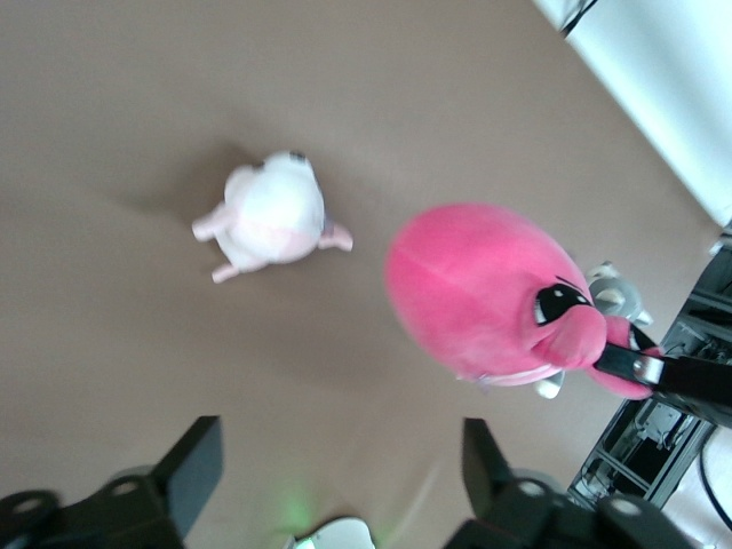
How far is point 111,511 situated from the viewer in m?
0.100

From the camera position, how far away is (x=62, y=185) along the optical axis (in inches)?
18.87

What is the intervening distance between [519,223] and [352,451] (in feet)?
1.774

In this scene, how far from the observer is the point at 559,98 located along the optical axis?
0.756 meters

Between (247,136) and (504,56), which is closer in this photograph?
(247,136)

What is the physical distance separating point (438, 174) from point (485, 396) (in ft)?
1.590

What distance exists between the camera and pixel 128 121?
48.8 cm

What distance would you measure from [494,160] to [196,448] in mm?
702

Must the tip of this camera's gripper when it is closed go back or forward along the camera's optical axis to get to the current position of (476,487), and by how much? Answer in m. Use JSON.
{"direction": "back", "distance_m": 0.033}

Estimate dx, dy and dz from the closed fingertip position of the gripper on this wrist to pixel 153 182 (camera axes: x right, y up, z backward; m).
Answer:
(-0.244, 0.176, -0.354)

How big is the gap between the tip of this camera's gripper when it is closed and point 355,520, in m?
0.792

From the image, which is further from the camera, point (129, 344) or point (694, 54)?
point (694, 54)

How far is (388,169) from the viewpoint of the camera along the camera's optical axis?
2.138 ft

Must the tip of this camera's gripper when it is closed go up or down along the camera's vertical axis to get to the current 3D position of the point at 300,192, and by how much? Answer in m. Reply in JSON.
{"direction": "up", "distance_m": 0.148}

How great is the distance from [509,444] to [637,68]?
0.806 metres

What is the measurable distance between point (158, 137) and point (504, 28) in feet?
1.708

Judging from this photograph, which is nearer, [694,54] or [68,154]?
[68,154]

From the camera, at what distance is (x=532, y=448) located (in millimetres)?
1063

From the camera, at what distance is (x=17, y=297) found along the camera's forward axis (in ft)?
1.622

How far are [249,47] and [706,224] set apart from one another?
1.152 m

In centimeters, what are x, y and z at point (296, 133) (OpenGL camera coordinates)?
(-9.5, 19.0, -57.5)

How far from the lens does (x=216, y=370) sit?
0.630 m

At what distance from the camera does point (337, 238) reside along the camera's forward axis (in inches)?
19.16

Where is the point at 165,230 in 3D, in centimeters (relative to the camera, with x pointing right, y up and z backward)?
(-25.0, 6.0, -54.1)

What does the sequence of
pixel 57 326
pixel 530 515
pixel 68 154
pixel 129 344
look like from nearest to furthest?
pixel 530 515 → pixel 68 154 → pixel 57 326 → pixel 129 344

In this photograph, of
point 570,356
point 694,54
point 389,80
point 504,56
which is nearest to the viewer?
point 570,356

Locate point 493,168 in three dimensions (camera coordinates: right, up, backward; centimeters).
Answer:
(20.7, 18.5, -73.9)
